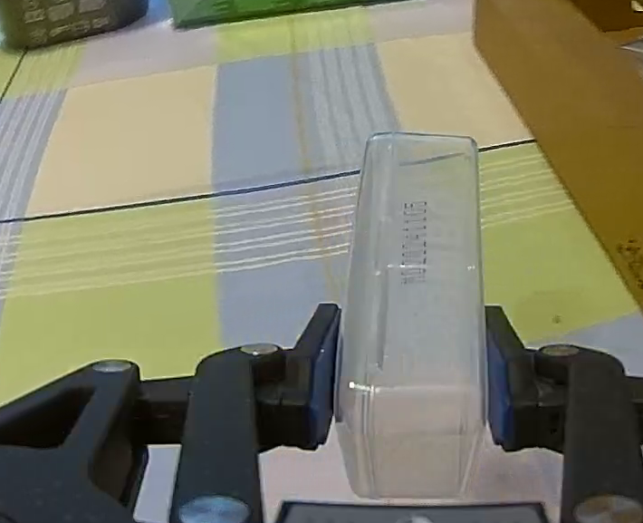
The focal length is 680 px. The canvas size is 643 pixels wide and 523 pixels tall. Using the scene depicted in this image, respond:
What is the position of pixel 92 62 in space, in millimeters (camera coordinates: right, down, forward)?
(-220, -179, 595)

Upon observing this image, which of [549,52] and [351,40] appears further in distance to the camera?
[351,40]

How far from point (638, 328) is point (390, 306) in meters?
0.272

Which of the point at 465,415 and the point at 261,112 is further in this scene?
the point at 261,112

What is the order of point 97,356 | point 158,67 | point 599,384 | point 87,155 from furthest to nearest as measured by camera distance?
point 158,67
point 87,155
point 97,356
point 599,384

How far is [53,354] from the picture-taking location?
0.375m

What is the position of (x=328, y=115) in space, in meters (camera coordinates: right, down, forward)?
(0.004, -0.112, 0.513)

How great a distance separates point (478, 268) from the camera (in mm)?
137

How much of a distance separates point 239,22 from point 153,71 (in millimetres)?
107

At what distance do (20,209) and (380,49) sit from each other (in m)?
0.333

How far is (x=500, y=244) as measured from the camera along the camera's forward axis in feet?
1.339

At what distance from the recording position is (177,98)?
0.545 m

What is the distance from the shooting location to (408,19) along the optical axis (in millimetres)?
609

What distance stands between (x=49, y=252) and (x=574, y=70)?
35.8 centimetres

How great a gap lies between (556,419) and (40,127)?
52.9cm

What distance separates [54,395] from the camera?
9.0cm

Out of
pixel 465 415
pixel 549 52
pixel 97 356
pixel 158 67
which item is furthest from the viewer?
pixel 158 67

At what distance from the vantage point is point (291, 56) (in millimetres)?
576

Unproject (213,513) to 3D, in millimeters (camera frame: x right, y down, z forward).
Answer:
(-12, 26, 67)

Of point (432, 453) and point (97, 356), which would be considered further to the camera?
point (97, 356)

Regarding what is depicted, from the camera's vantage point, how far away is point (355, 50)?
57.6 cm

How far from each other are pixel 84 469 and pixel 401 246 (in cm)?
8.7

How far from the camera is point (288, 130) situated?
504 millimetres
